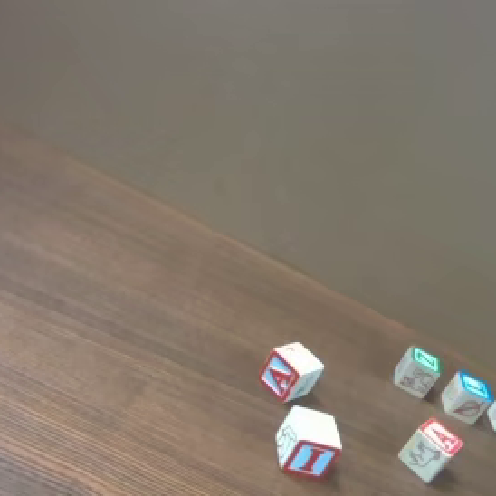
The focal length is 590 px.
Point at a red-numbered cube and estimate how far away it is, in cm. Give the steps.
Location: (292, 370)
Opposite edges: (272, 392), (308, 352)
Apparent size = sqrt((308 - 272)^2 + (392 - 352)^2) = 54 px
True size: about 3.9 cm
Depth = focal length * true size / apparent size = 590 * 3.9 / 54 = 42.6 cm
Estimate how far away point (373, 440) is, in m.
0.436
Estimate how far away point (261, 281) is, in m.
0.567
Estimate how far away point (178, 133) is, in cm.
58.4
